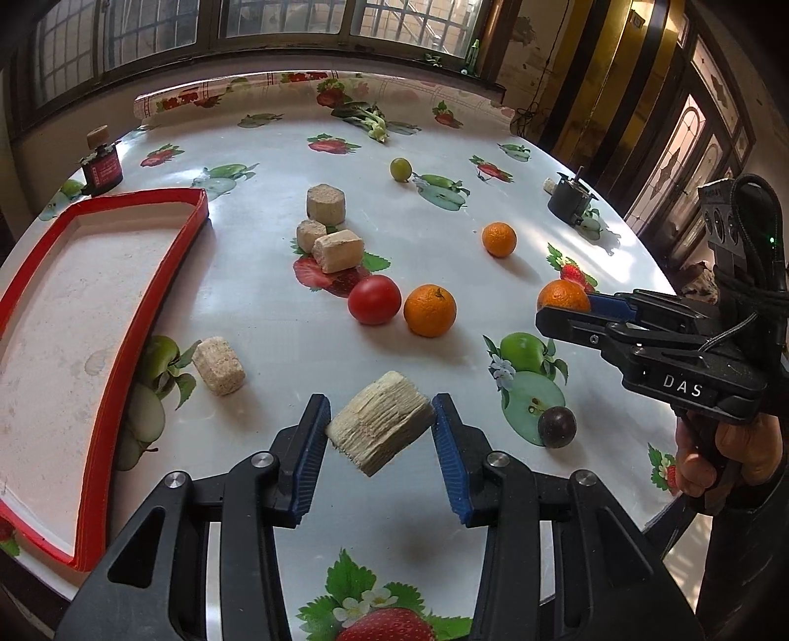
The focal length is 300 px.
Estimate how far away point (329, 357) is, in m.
0.182
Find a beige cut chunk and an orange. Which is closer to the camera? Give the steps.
Beige cut chunk: pixel (387, 414), depth ≈ 10.6 cm
Orange: pixel (428, 310), depth ≈ 18.7 cm
Comparison: 10.6 < 18.7
Closer to the camera: beige cut chunk
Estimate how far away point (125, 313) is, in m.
0.164
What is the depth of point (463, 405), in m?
0.178
